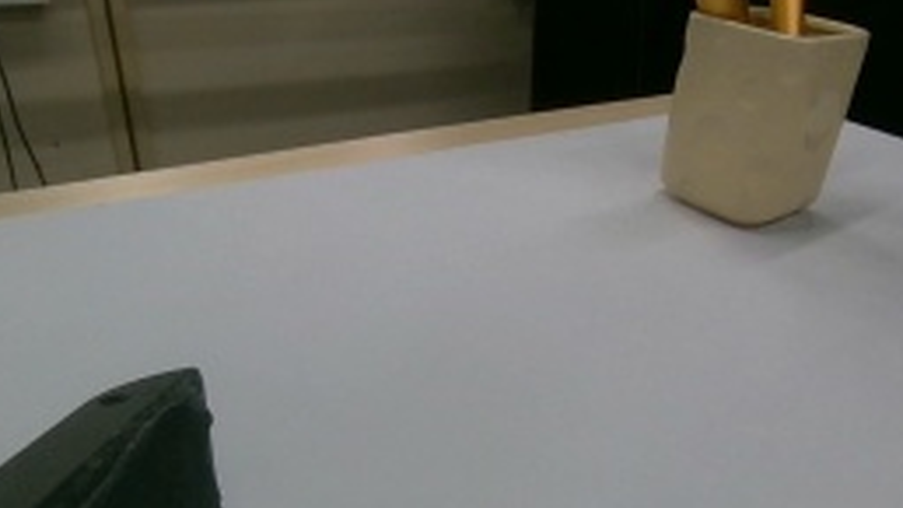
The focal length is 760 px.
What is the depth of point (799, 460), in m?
0.272
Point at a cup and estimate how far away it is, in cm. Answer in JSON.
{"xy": [764, 85], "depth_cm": 40.2}
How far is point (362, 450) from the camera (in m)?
0.259
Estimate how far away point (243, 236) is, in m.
0.389
